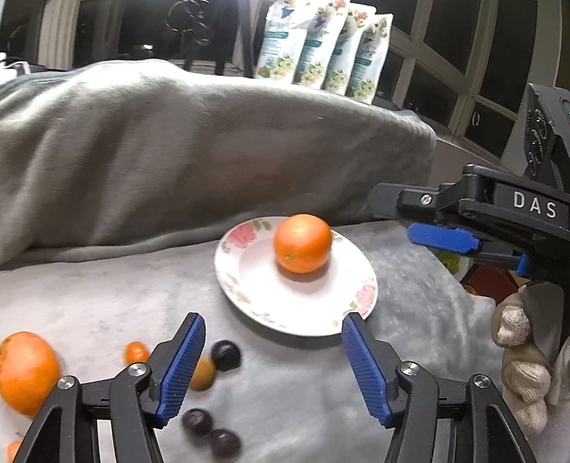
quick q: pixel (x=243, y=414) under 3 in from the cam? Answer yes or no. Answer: no
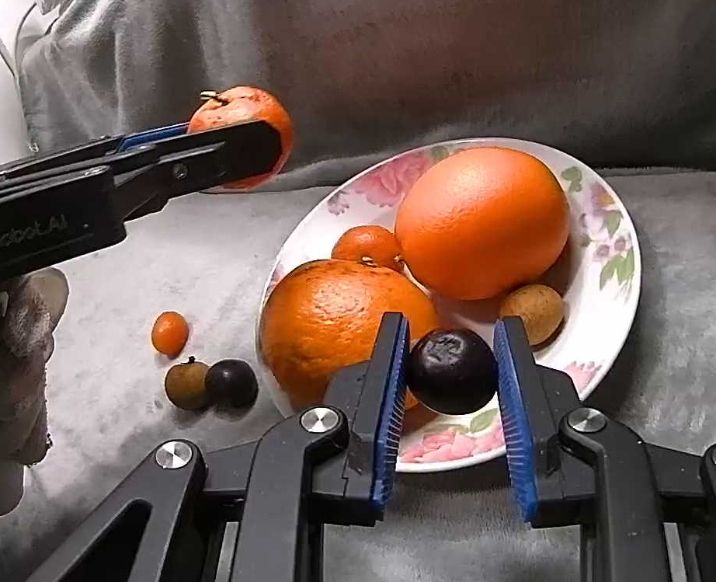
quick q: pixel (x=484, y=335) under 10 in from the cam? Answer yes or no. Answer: yes
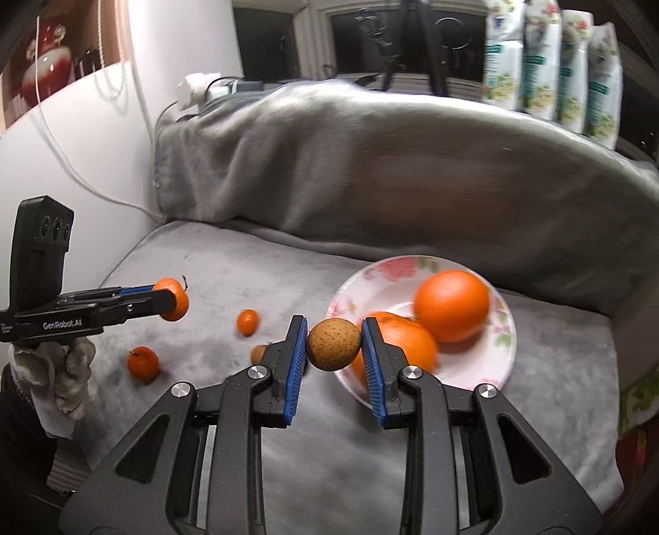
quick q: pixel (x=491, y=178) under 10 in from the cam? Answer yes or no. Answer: yes
